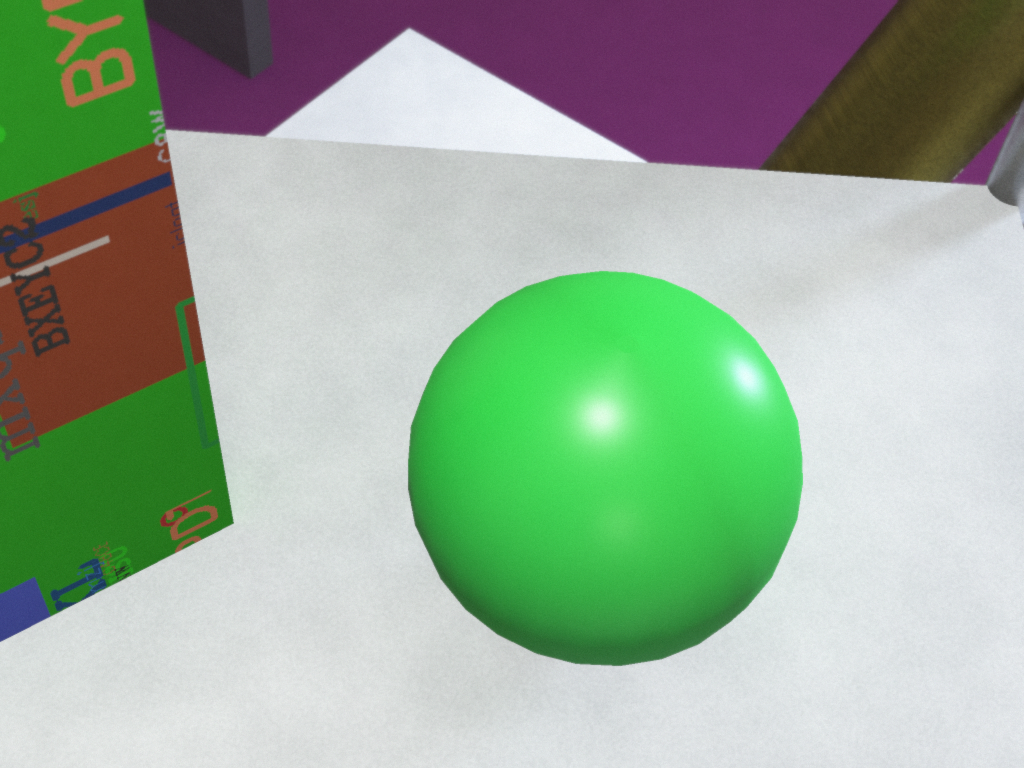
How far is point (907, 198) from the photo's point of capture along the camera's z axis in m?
0.37

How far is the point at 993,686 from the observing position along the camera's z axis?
28.8cm

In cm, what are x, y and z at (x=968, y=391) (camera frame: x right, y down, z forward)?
(10.5, 0.2, 33.3)

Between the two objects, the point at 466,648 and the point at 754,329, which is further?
the point at 754,329

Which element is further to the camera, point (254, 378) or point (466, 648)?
point (254, 378)

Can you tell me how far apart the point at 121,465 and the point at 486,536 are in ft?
0.23

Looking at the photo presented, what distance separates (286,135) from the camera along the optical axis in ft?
2.71

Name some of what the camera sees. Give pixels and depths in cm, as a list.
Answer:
- ball (605, 468): 23.3 cm

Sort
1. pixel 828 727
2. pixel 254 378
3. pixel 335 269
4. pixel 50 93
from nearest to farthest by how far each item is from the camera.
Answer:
pixel 50 93, pixel 828 727, pixel 254 378, pixel 335 269

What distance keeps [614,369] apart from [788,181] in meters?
0.15

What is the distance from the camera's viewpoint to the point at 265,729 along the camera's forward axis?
27.3 centimetres

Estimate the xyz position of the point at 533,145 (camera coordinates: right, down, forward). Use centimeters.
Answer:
(1.2, -13.7, 83.3)

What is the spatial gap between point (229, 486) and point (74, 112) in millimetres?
120

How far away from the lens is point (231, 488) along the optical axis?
1.000 feet

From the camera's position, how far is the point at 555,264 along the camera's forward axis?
349 millimetres

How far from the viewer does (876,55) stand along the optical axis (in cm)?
46.4

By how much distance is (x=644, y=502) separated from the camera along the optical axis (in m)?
0.23

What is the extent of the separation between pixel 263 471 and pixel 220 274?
5.7cm
